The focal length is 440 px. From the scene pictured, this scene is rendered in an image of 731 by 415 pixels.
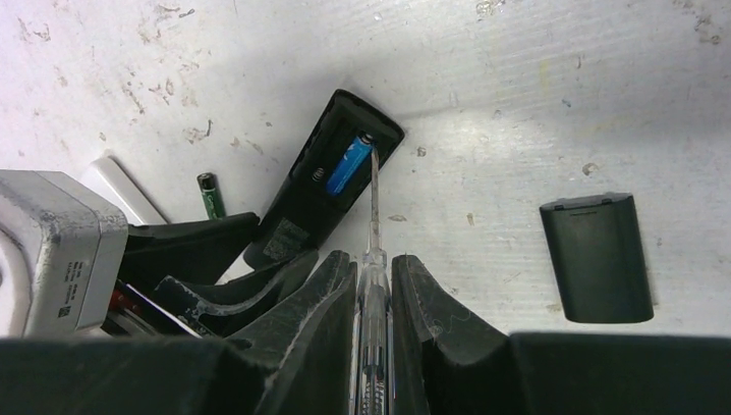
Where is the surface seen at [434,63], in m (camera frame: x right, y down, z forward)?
(0.031, -0.065, 0.197)

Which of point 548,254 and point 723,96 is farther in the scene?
point 548,254

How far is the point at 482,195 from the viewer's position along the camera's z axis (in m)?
0.218

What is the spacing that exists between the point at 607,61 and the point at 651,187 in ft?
0.185

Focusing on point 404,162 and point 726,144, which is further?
point 404,162

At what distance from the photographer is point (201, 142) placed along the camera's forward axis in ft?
0.968

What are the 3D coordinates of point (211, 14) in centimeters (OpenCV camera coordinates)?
(-8.3, -10.4, 24.0)

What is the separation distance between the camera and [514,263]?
22.9cm

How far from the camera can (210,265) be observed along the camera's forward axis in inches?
10.24

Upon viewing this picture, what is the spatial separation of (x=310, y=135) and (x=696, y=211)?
0.618 ft

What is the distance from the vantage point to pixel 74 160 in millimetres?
379

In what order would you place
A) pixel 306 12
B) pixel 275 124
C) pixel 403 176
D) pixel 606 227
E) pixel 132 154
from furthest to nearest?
pixel 132 154 → pixel 275 124 → pixel 403 176 → pixel 306 12 → pixel 606 227

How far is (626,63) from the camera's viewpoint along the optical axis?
0.533 ft

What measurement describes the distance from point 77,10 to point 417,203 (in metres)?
0.251

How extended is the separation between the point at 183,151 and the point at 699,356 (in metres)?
0.317

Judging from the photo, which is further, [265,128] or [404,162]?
[265,128]

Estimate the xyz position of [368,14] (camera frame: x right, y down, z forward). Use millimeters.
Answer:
(1, -88, 200)

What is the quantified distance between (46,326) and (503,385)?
151 millimetres

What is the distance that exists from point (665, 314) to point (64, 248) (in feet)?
0.803

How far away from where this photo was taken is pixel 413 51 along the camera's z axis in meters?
0.199

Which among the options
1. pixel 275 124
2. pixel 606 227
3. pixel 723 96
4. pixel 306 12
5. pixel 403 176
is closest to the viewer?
pixel 723 96

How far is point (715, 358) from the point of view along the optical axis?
3.1 centimetres

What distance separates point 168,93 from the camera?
28.6 centimetres
